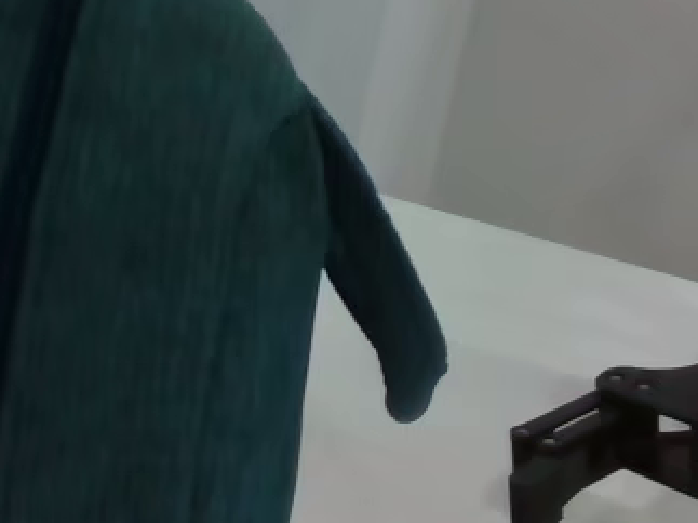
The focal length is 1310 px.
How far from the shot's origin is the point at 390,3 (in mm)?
1321

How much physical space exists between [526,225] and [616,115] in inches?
6.59

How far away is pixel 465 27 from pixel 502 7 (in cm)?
4.8

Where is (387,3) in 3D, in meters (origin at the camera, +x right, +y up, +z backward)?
(0.039, 0.259, -1.315)

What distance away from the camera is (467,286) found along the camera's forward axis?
76.8cm

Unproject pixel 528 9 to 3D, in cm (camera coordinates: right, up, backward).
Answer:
(20.9, 29.5, -155.1)

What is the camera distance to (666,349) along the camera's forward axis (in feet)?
2.432

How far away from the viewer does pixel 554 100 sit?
5.134ft

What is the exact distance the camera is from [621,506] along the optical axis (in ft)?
1.742

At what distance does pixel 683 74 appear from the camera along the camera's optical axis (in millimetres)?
1528

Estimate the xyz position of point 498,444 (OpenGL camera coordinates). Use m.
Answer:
(0.062, -0.076, -0.562)

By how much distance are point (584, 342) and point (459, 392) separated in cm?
13.8

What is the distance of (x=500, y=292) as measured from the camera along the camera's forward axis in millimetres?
769

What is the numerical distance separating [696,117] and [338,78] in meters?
0.488

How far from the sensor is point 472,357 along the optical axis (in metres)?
0.655

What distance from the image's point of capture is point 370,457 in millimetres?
519
